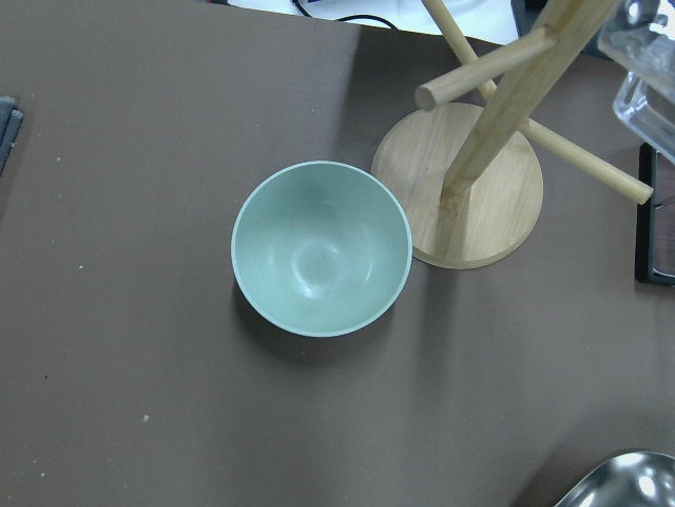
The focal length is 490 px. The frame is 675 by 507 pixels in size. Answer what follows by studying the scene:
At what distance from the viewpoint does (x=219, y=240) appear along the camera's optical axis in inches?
16.46

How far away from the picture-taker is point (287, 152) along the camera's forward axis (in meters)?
0.435

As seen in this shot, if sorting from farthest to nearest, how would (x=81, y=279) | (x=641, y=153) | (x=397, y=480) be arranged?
(x=641, y=153), (x=81, y=279), (x=397, y=480)

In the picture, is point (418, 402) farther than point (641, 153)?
No

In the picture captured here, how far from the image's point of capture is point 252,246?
0.378 meters

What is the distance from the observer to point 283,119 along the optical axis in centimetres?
44.2

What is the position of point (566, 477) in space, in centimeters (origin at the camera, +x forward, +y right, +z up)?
(38.0, 17.8, -17.6)

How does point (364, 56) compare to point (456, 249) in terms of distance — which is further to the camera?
point (364, 56)

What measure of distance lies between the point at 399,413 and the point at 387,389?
2.1 cm

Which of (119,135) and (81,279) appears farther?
(119,135)

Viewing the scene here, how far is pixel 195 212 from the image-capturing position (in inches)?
16.66

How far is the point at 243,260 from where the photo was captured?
0.367 metres

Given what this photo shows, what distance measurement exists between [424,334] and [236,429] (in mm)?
168

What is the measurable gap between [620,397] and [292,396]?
0.264m

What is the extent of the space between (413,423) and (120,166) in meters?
0.332

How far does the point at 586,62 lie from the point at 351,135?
9.19 inches

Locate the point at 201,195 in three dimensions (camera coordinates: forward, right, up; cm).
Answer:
(42.6, -12.0, 4.9)

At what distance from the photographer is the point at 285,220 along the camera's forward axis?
0.398 meters

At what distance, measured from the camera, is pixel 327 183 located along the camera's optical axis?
388 millimetres

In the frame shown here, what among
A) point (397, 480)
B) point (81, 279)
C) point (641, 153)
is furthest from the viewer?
point (641, 153)

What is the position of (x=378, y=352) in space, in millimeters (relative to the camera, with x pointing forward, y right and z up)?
(399, 32, -82)

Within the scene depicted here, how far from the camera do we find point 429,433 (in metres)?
0.386

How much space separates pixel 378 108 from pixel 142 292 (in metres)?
0.261
